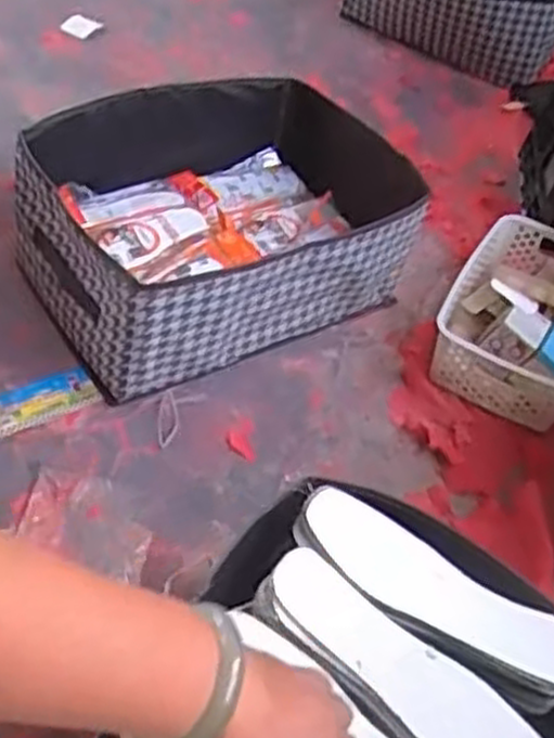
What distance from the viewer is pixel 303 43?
172.1 centimetres

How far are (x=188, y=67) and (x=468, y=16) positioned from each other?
0.53 meters

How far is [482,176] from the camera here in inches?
55.72

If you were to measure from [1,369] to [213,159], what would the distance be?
0.41 metres

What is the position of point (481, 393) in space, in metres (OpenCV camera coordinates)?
(0.251, 0.030, 1.062)

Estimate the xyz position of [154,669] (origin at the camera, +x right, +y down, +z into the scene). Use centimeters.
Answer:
(-5.4, 13.2, 38.2)

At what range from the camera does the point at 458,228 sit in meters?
1.33

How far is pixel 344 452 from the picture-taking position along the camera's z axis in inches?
38.96

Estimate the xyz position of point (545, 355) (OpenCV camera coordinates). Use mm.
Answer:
(322, -16, 1038)

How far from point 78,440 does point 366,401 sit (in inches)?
13.59

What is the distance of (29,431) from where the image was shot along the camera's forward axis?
0.93 m

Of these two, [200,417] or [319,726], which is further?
[200,417]

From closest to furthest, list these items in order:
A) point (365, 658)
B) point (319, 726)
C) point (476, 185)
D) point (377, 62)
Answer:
point (319, 726)
point (365, 658)
point (476, 185)
point (377, 62)

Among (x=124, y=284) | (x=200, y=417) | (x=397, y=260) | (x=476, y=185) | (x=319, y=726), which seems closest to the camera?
(x=319, y=726)

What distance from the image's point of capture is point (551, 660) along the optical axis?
633 mm

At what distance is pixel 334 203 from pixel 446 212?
0.24 m

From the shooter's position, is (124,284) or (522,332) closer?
(124,284)

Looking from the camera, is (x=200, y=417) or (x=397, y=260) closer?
(x=200, y=417)

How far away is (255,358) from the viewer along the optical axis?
1.05 metres

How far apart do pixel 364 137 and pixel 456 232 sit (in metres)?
0.25

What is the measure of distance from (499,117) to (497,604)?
3.617ft

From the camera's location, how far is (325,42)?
170.6cm

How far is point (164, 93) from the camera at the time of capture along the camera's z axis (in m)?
1.08
